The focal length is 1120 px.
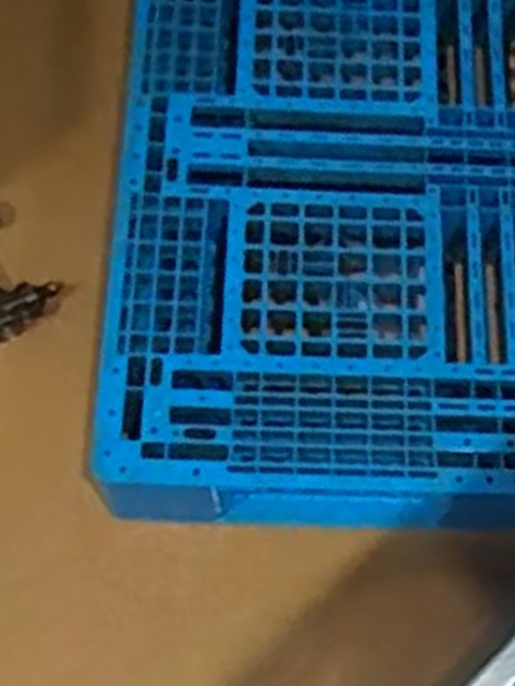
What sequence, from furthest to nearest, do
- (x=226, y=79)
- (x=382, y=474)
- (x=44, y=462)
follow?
(x=226, y=79) > (x=44, y=462) > (x=382, y=474)

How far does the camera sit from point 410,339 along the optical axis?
5.434ft

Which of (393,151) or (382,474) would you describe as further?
(393,151)

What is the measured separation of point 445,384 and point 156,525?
472 millimetres

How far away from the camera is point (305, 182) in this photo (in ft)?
5.905

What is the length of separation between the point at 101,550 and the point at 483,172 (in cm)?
83.4

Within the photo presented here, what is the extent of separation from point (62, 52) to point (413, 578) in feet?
3.852

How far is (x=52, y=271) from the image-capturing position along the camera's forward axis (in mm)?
1850

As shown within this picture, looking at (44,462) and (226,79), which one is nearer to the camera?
(44,462)

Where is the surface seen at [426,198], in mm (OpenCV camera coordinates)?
(266, -224, 1776)

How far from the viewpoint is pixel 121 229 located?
176.6 centimetres

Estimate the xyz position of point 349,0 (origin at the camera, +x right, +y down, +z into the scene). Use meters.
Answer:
(0.162, -0.582, 1.991)

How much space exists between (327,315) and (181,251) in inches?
9.62

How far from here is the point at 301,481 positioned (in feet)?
5.113

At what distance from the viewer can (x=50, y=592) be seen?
164.0 cm

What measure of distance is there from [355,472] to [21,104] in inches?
38.31

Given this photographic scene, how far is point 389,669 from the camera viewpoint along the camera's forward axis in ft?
4.907

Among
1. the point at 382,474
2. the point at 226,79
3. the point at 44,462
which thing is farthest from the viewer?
the point at 226,79

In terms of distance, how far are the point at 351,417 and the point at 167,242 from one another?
1.318 feet

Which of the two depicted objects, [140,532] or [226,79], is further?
[226,79]

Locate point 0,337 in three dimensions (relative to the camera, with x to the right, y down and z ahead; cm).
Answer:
(-40.3, -0.4, 182.9)

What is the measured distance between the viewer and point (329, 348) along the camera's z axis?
5.423ft

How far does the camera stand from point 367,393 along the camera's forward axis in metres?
1.602
